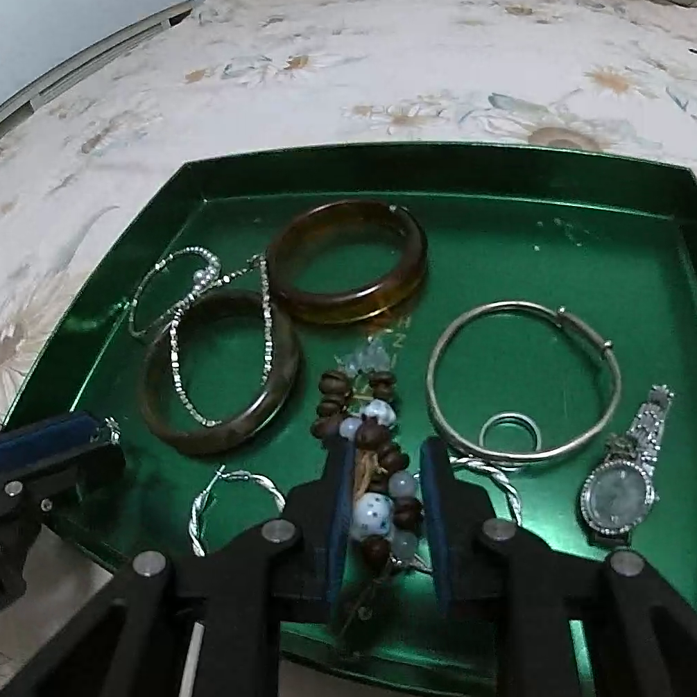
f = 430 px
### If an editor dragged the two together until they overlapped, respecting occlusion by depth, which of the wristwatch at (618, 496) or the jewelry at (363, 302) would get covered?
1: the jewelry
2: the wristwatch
1

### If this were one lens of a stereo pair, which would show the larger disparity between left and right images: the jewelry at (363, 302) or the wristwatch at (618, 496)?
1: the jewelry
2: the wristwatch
2

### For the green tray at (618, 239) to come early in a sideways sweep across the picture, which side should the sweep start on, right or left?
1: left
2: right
2

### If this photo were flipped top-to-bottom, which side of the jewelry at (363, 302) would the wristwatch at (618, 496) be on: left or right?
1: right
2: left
1

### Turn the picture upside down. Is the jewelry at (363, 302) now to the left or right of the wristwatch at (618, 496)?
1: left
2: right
2

